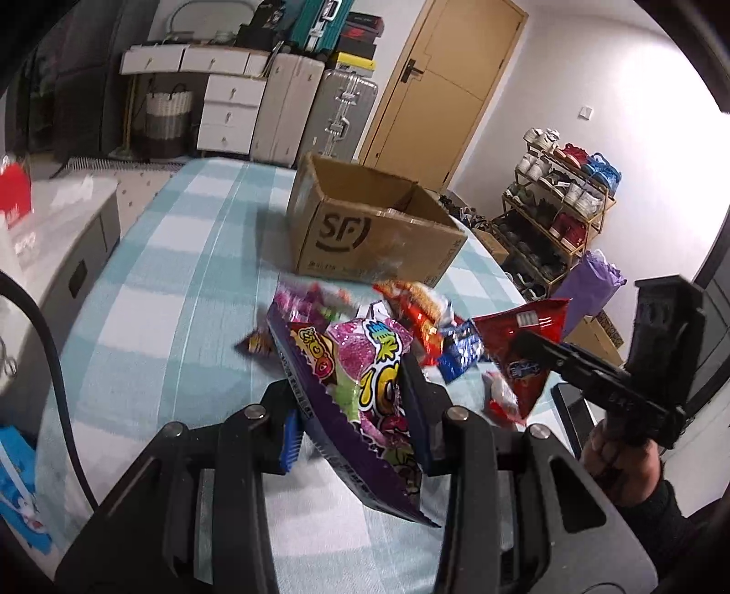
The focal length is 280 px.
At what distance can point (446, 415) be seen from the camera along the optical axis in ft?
0.264

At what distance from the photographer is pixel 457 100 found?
6.796 ft

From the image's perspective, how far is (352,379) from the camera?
10.5cm

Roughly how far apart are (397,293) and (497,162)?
2530 millimetres

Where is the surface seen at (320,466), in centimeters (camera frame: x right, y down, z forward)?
(-3.0, 15.3, 20.9)

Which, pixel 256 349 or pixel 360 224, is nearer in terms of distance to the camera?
pixel 256 349

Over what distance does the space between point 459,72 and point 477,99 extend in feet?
1.146

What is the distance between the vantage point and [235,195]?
0.494m

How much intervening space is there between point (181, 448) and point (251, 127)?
1.867m

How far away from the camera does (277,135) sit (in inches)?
61.05

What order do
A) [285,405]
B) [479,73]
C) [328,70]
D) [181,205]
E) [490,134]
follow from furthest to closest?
[490,134] > [479,73] > [328,70] > [181,205] > [285,405]

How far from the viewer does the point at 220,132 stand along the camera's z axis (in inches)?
56.59

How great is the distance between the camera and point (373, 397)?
4.11 inches

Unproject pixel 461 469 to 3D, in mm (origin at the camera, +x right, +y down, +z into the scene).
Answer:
(27, 46, 57)

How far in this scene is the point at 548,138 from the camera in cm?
138.5

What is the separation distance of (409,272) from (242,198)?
1.128 ft

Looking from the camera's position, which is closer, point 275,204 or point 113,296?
point 113,296

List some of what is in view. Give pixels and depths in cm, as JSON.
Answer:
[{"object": "open cardboard box", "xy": [370, 238], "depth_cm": 37.0}, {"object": "checked tablecloth", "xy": [183, 293], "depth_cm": 29.7}, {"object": "shoe rack", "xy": [561, 206], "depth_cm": 143.6}, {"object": "red crisp bag", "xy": [503, 333], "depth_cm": 24.7}]
